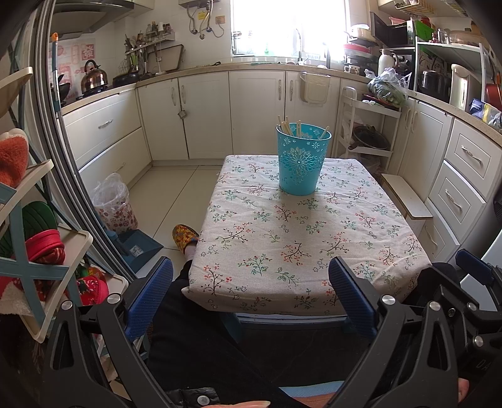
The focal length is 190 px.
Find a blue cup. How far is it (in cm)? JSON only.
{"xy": [303, 163], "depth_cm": 42.6}
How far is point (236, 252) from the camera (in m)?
0.348
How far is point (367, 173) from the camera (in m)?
0.579
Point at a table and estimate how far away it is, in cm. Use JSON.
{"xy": [314, 251], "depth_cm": 34.6}
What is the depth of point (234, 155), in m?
0.669
